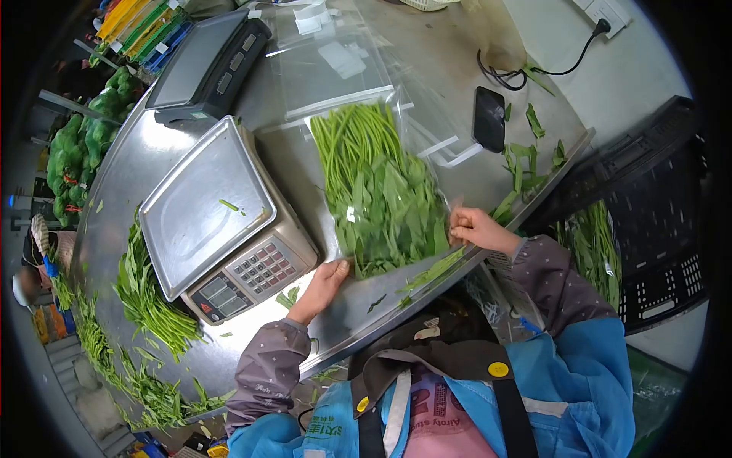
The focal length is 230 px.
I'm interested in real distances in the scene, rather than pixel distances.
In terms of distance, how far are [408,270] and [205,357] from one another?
0.593m

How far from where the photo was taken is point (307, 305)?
34.8 cm

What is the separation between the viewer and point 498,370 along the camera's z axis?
18.5cm

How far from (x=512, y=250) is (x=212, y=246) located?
517 mm

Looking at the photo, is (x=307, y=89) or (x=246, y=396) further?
(x=307, y=89)

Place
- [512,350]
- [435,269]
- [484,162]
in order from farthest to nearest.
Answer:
[484,162] > [435,269] > [512,350]

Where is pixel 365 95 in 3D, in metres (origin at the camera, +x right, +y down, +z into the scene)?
(0.015, -0.304, 0.447)

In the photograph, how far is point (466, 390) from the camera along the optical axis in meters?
0.180

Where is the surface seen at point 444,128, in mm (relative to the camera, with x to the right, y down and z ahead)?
(186, -229, 445)

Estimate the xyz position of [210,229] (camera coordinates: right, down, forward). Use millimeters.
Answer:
(-273, -8, 367)

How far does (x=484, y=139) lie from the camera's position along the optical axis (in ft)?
2.858

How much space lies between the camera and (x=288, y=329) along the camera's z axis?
316 millimetres

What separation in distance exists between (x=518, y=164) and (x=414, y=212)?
0.972ft

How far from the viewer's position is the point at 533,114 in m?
0.424

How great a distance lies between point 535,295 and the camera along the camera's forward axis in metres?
0.293

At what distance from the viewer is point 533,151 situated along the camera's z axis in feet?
1.414

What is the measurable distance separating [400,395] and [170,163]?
772 mm

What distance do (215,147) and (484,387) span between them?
0.553 meters

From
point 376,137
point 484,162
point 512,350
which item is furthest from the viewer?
point 484,162

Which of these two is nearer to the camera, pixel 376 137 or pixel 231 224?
pixel 231 224

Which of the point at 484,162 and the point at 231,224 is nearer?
the point at 231,224

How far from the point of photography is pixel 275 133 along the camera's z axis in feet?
1.590

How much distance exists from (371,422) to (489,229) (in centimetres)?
33.0
